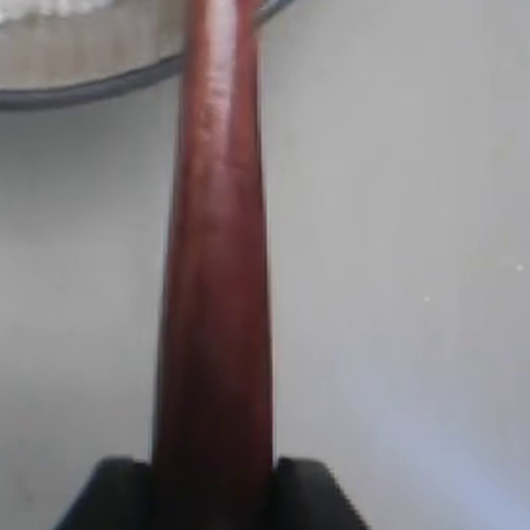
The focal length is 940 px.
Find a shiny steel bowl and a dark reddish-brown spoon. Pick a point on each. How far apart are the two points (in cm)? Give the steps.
Shiny steel bowl: at (120, 47), depth ≈ 15.8 cm
Dark reddish-brown spoon: at (214, 371), depth ≈ 10.8 cm
Gap in the image plane ≈ 5.2 cm
Depth gap = 15.8 - 10.8 = 5.0 cm
Distance = √(gap in the image plane² + depth gap²) = √(5.2² + 5.0²) = 7.2 cm
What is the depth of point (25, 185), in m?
0.228
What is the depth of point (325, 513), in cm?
10.0
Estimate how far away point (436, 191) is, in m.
0.321
